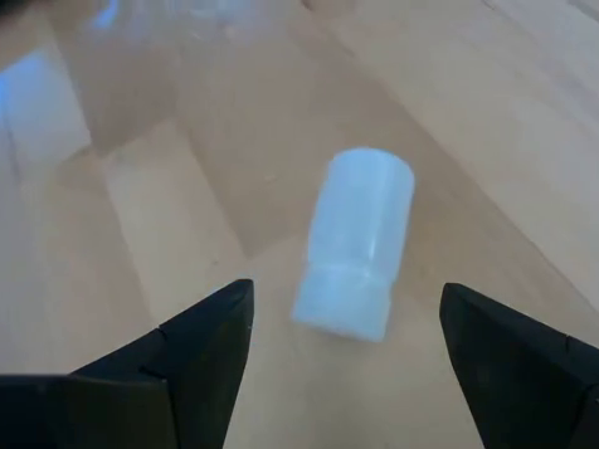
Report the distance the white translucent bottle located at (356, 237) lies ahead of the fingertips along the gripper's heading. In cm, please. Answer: 3.0 cm
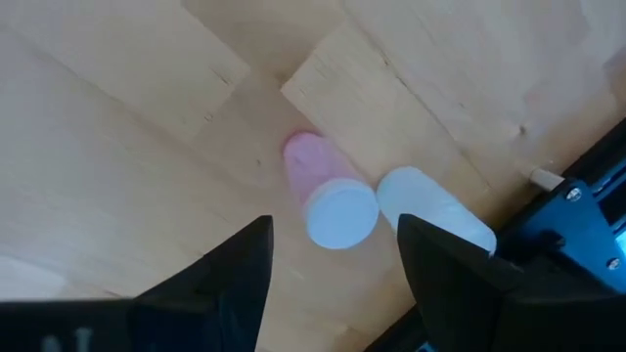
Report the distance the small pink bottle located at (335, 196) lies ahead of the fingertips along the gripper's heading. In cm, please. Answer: 0.6 cm
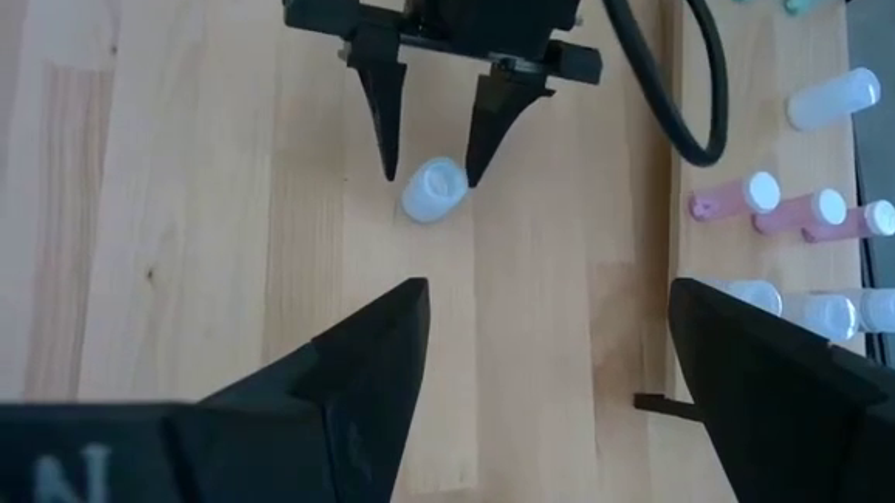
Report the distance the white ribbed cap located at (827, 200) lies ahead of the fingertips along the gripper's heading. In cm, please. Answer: 24.2 cm
